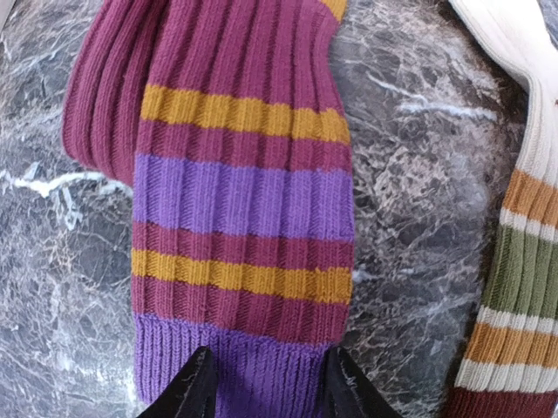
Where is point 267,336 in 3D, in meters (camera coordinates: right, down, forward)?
(-0.001, 0.041, 0.091)

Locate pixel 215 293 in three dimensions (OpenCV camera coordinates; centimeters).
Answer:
(-1.7, 2.6, 9.1)

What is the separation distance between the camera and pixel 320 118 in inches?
3.64

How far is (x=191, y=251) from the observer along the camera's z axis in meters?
0.09

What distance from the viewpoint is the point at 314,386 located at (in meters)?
0.09

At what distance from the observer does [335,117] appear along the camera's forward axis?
9.4cm

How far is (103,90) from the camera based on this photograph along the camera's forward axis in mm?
75

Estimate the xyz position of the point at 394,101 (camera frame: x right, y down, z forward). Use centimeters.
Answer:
(4.8, -4.2, 10.5)

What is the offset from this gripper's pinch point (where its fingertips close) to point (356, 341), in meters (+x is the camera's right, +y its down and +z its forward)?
(0.030, -0.005, 0.002)

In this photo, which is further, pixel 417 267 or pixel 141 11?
pixel 417 267

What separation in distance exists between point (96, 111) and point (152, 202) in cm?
3.4

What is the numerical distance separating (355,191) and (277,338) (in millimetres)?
57

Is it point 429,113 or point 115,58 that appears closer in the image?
point 115,58

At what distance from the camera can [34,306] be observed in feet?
0.36

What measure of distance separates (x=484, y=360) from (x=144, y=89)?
15.1 cm

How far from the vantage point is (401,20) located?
0.359 feet

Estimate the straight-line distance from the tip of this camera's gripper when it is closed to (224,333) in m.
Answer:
0.02

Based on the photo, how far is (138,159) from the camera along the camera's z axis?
83 millimetres

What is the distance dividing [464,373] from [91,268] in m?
0.15

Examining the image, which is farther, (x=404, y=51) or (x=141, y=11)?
(x=404, y=51)

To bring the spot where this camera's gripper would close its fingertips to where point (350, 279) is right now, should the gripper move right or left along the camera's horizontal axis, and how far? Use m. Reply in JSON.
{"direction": "right", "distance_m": 0.025}

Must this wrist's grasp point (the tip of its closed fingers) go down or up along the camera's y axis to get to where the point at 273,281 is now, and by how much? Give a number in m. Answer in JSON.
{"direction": "up", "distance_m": 0.029}

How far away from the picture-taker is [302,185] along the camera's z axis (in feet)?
0.30

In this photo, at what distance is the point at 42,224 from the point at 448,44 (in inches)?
8.22

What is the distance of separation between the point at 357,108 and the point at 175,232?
0.08 meters
